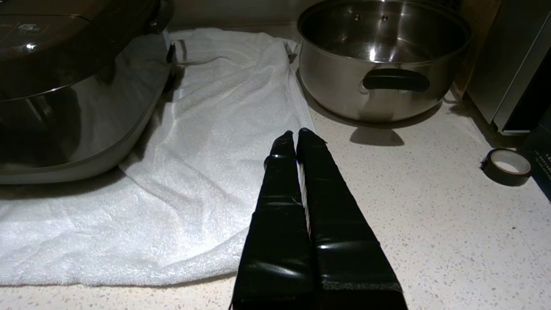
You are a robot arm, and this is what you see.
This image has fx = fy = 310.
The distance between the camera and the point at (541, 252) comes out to 348 millimeters.
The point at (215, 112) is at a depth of 509 millimeters.
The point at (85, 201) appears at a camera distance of 384 millimeters.
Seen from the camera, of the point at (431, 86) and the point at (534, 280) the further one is the point at (431, 86).
